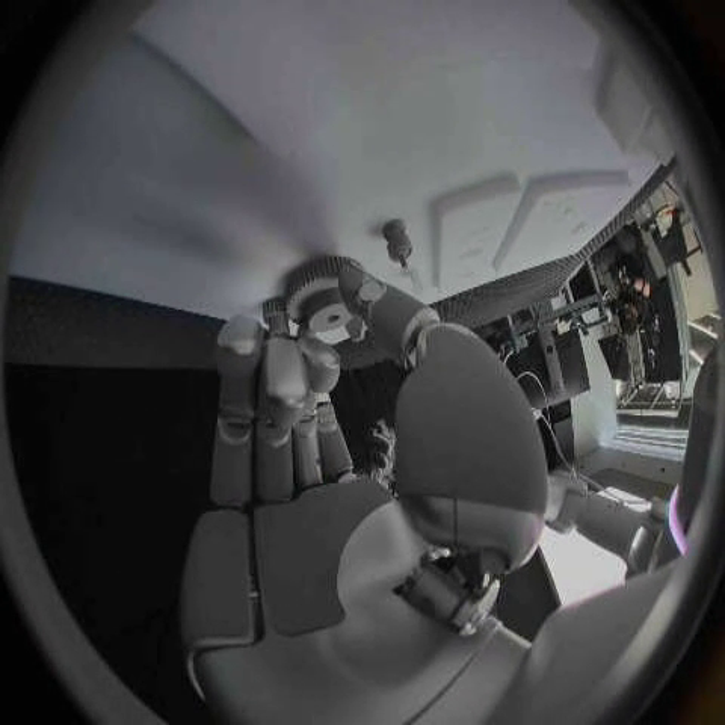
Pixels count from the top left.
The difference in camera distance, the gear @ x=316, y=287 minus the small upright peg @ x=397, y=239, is 0.020 m.
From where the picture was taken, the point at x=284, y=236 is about 0.092 m away.
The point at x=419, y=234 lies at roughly 0.116 m from the camera.
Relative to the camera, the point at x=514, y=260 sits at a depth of 0.169 m.
